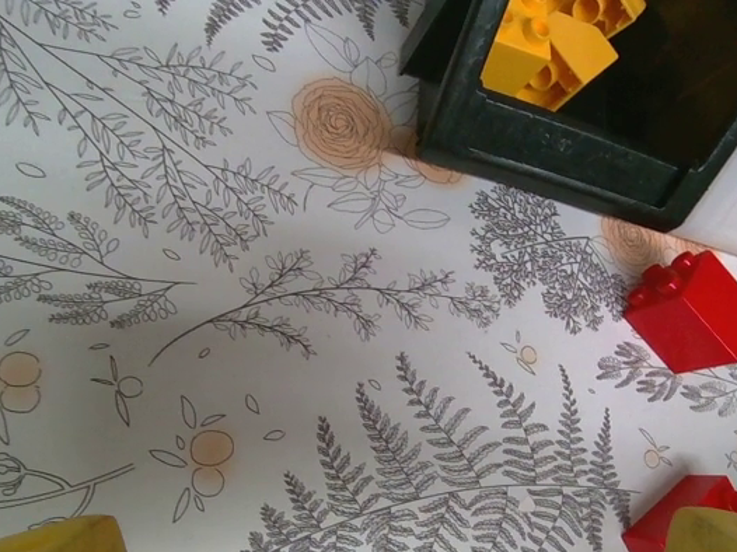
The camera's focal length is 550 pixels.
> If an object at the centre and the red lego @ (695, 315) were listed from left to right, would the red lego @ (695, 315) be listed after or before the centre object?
after
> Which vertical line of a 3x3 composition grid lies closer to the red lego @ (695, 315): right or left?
right
